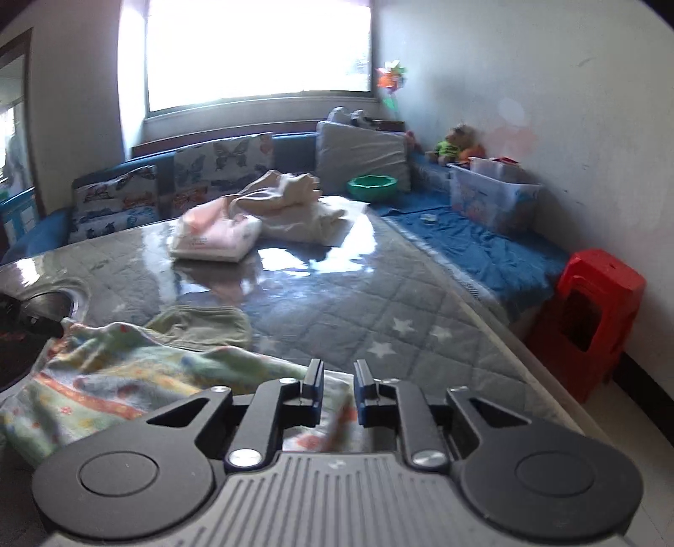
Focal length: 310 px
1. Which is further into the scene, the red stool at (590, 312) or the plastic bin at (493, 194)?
plastic bin
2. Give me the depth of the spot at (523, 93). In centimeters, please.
111.5
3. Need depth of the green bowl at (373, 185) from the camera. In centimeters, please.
173.1
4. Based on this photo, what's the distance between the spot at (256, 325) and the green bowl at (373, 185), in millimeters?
1599
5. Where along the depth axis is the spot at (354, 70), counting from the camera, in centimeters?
240.4
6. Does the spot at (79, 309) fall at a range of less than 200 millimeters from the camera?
Nope
